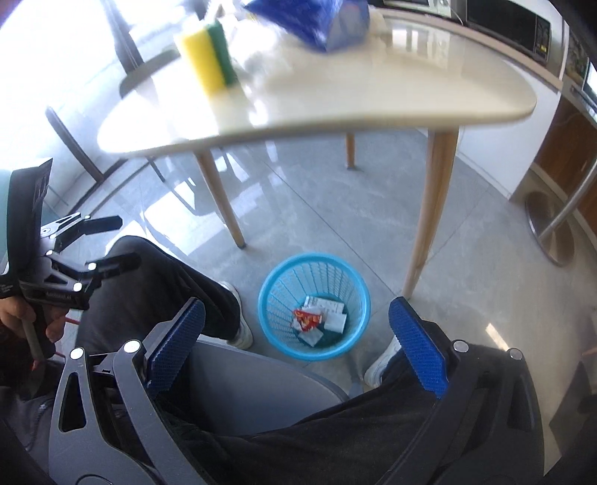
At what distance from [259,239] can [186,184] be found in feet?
2.28

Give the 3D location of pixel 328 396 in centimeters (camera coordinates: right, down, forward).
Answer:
(4.3, 22.0, 26.4)

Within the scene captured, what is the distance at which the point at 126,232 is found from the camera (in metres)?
1.21

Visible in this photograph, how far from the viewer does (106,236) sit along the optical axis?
1.26 meters

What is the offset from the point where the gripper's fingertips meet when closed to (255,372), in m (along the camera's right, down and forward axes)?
(-0.065, 0.165, 0.172)

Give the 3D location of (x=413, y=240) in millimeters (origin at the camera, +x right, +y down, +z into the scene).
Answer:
(469, 10, 855)

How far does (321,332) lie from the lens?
2.259ft

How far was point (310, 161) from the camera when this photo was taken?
118.1cm

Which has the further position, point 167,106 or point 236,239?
point 236,239

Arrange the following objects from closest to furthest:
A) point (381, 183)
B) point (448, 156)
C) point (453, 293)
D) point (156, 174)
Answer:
point (448, 156) < point (453, 293) < point (381, 183) < point (156, 174)

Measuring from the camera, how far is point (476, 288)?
0.69 metres

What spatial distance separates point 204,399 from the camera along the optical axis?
0.932 feet

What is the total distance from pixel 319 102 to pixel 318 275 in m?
0.61

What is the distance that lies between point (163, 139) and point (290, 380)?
0.33m

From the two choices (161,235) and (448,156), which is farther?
(161,235)

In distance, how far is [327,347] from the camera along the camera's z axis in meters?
0.68

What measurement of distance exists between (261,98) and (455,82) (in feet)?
0.46

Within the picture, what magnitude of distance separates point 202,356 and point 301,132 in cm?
36.7

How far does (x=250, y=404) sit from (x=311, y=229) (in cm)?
75.3

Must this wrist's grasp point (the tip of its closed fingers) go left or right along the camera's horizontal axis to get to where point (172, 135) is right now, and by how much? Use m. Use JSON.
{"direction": "left", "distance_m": 0.080}

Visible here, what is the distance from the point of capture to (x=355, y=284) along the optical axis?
57.0 centimetres

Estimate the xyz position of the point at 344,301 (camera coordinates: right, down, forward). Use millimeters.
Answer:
(155, 210, 735)

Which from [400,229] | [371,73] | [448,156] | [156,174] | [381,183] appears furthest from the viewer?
[156,174]

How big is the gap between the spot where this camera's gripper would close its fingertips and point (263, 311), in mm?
464

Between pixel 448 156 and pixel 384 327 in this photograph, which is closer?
pixel 448 156

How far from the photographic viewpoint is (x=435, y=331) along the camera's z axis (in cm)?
7.5

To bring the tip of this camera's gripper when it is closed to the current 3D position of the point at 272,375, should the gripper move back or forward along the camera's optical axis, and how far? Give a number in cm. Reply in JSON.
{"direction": "forward", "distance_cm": 16.6}
